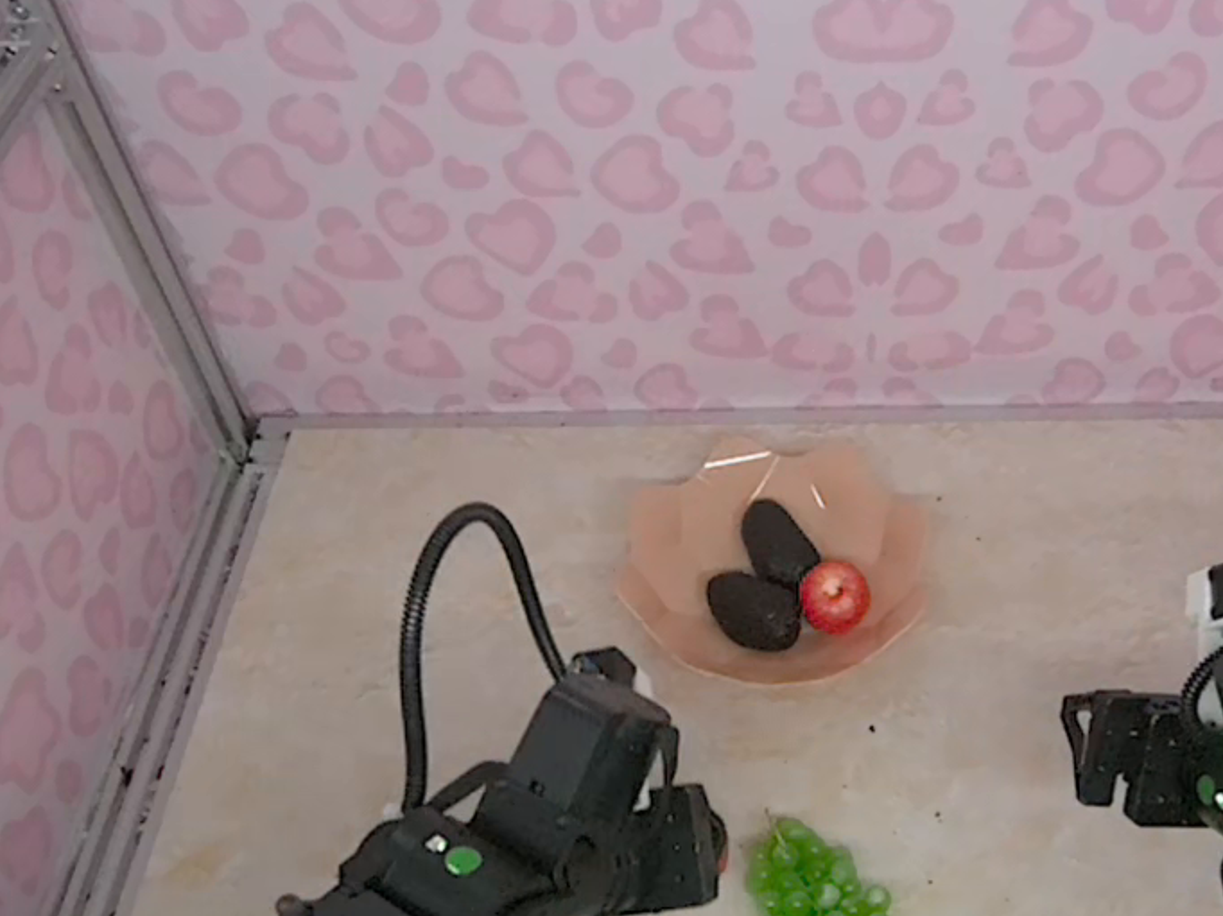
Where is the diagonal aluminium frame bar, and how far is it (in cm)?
(9, 65), 90.8 cm
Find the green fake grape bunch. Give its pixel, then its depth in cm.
(802, 884), 90.7 cm
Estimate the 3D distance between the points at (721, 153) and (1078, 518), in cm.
43.0
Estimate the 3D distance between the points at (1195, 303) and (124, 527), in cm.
92.4
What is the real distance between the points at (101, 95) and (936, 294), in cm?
67.3
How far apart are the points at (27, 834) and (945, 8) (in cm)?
89.6
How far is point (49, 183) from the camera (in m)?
0.99
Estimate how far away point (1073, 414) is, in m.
1.26
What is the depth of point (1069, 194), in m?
1.10
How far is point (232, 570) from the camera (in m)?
1.16
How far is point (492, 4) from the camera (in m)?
0.97
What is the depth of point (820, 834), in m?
0.96
